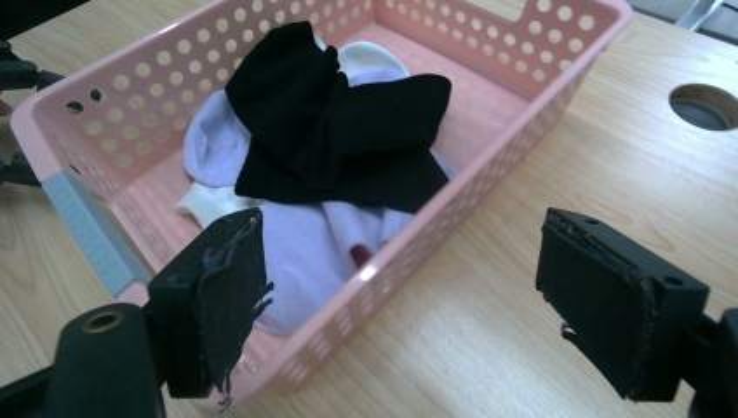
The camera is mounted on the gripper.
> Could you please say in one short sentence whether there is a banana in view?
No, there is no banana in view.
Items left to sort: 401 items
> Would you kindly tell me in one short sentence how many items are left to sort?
There are 401 items left to sort.
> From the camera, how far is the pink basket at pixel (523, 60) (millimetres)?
277 mm
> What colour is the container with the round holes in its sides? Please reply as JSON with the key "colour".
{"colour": "pink"}
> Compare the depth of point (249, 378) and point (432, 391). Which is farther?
Point (432, 391)
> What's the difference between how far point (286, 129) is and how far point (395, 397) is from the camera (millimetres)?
53 mm
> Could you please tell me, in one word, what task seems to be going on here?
Laundry
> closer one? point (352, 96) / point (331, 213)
Point (331, 213)
